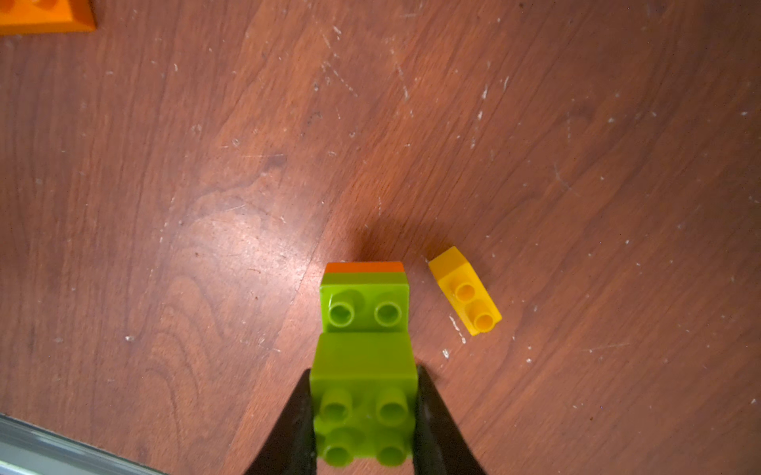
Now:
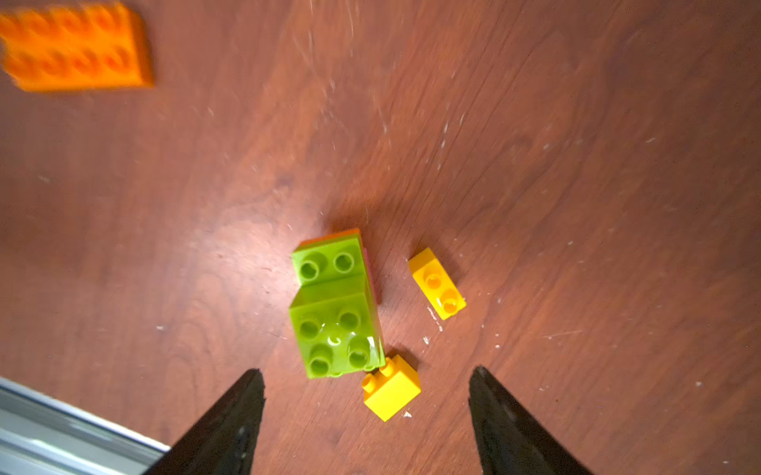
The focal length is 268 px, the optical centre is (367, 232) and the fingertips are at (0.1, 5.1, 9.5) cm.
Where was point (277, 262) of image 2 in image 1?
[267, 262]
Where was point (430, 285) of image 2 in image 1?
[460, 295]
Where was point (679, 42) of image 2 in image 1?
out of view
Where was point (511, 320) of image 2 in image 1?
[547, 331]
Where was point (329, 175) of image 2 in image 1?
[332, 153]
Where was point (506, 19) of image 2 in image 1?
out of view
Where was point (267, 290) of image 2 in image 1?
[256, 295]
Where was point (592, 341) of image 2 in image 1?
[639, 354]
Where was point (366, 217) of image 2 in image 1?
[379, 208]
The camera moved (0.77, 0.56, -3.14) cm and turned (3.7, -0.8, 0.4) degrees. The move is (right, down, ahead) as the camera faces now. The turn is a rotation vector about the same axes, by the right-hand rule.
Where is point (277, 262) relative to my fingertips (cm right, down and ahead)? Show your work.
Same point in image 1: (267, 262)
Lens distortion: small
With the camera's turn undone = (267, 262) rotated by (-3.7, 0.8, -0.4) degrees = (271, 280)
Shift in y = 280 - 262 = 18 px
Pixels from centre = 280 - 232 = 48 px
Depth = (focal length × move down - pixels from centre × move ahead) / shift = (268 × 0.56 - 48 × (-3.14)) / 18 = (150.08 - (-150.72)) / 18 = 300.8 / 18 = 16.7 cm
Right of the camera = (x - centre x) × depth / focal length = (277 - 367) × 16.7 / 268 = -5.6 cm
Down from the camera = (y - centre y) × depth / focal length = (262 - 232) × 16.7 / 268 = 1.9 cm
From the fingertips = (right, down, depth) - fingertips = (-5.6, 1.9, 16.7) - (0.1, 5.1, 9.5) = (-5.7, -3.2, 7.2) cm
Between the fingers? no
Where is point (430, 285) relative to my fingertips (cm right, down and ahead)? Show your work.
Same point in image 1: (460, 295)
Lens distortion: small
With the camera's turn undone = (460, 295) rotated by (-3.7, 0.8, -0.4) degrees = (466, 313)
Shift in x = 466 - 430 = 36 px
Pixels from centre = 466 - 367 = 99 px
Depth = (focal length × move right - pixels from centre × move ahead) / shift = (268 × 0.77 - 99 × (-3.14)) / 36 = (206.36 - (-310.86)) / 36 = 517.22 / 36 = 14.4 cm
Right of the camera ≈ 3.4 cm
Down from the camera ≈ 2.6 cm
From the fingertips = (right, down, depth) - fingertips = (3.4, 2.6, 14.4) - (0.1, 5.1, 9.5) = (3.3, -2.5, 4.9) cm
Between the fingers? no
